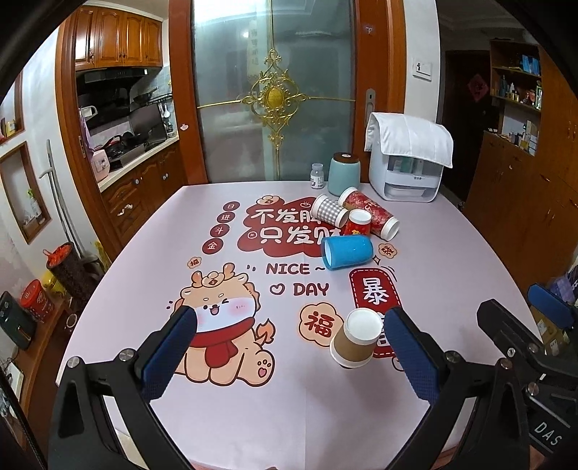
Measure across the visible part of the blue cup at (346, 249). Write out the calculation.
Real size ~ 6.6 cm
Edge pixels: (346, 235), (348, 266)
Size in the image = sqrt((348 - 346)**2 + (266 - 235)**2) = 31 px
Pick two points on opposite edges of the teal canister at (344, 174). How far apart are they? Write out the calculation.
Real size ~ 10.7 cm
Edge pixels: (328, 173), (360, 176)
Size in the image = sqrt((360 - 328)**2 + (176 - 173)**2) = 32 px
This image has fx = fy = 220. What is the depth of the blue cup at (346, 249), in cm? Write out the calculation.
Distance = focal length * real size / size in the image = 220 * 6.6 / 31 = 46.8 cm
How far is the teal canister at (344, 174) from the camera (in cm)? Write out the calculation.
Distance = focal length * real size / size in the image = 220 * 10.7 / 32 = 73.6 cm
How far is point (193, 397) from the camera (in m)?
0.264
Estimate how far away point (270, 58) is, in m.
0.593
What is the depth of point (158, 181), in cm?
172.9
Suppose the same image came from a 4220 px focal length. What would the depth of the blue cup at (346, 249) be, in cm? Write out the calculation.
Distance = focal length * real size / size in the image = 4220 * 6.6 / 31 = 898.5 cm
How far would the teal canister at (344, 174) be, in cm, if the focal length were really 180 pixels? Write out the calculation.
Distance = focal length * real size / size in the image = 180 * 10.7 / 32 = 60.2 cm
